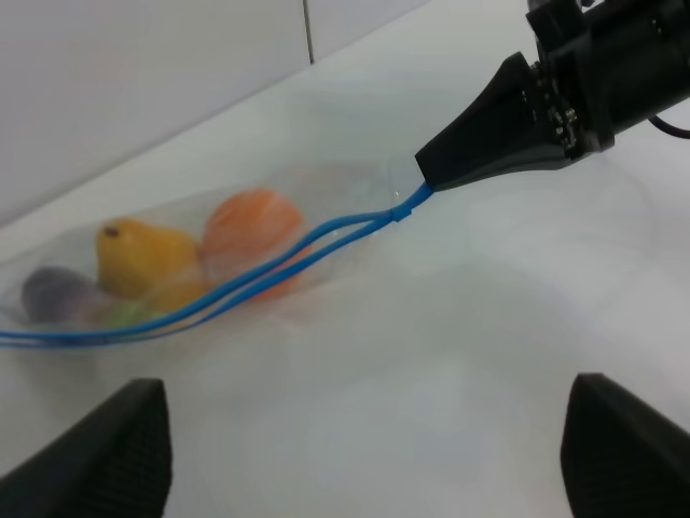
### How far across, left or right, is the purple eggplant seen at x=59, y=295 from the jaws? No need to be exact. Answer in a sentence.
Measured left/right from the fingertips, the purple eggplant seen at x=59, y=295 sits 22 centimeters to the left.

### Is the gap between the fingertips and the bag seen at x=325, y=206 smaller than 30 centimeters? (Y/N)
N

